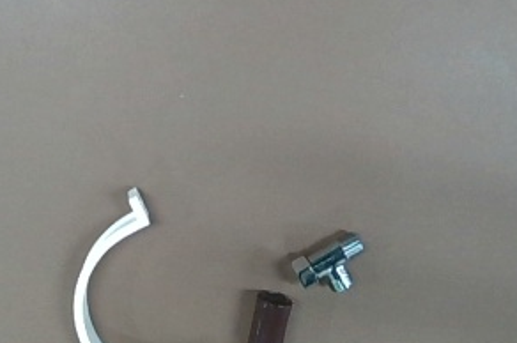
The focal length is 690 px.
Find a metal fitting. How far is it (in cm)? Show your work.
Location: (330, 260)
Endpoints: (302, 283), (361, 251)
Apparent size = sqrt((361 - 302)^2 + (283 - 251)^2) = 67 px
Actual size ≈ 5.6 cm
Depth = focal length * actual size / apparent size = 690 * 5.6 / 67 = 57.7 cm
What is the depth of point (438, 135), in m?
0.564
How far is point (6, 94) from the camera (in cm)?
53.3
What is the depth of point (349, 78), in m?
0.551
